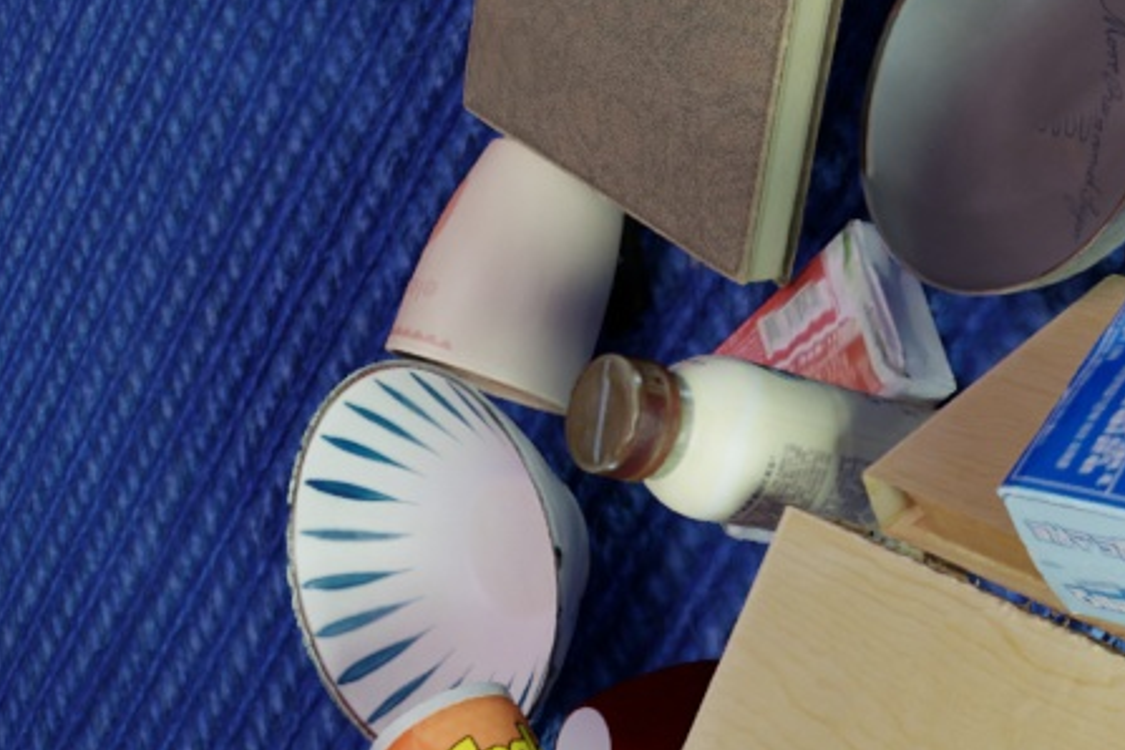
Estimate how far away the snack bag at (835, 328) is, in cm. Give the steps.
Endpoints: (723, 355), (866, 222)
Physical size ≈ 7.5 cm
Size in the image = √((866 - 723)² + (355 - 222)²) = 195 px
Focal length ≈ 2310 px
Distance from the camera = focal length · physical size / size in the image = 2310 · 7.5 / 195 = 88.8 cm
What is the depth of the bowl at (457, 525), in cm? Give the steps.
Endpoints: (380, 361), (380, 734)
Physical size ≈ 16.2 cm
Size in the image = 734 - 361 = 373 px
Distance from the camera = focal length · physical size / size in the image = 2310 · 16.2 / 373 = 100.3 cm
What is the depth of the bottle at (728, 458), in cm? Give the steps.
Endpoints: (565, 413), (865, 486)
Physical size ≈ 10.6 cm
Size in the image = √((865 - 565)² + (486 - 413)²) = 309 px
Distance from the camera = focal length · physical size / size in the image = 2310 · 10.6 / 309 = 79.2 cm
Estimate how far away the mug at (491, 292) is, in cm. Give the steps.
Endpoints: (558, 166), (470, 384)
Physical size ≈ 10.3 cm
Size in the image = √((558 - 470)² + (384 - 166)²) = 235 px
Distance from the camera = focal length · physical size / size in the image = 2310 · 10.3 / 235 = 101.2 cm
